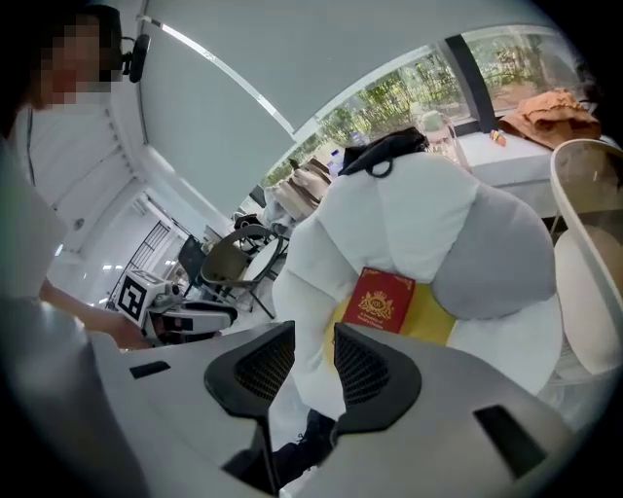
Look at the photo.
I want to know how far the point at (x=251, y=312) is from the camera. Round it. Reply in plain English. 1.39 metres.
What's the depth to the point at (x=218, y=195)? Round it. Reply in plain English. 1.52 metres, roughly.
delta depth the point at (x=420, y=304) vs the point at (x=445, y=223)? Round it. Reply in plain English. That's about 0.10 metres.
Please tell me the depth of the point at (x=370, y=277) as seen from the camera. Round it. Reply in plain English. Estimated at 0.45 metres.
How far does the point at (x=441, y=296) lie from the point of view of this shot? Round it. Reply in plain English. I'd estimate 0.32 metres.
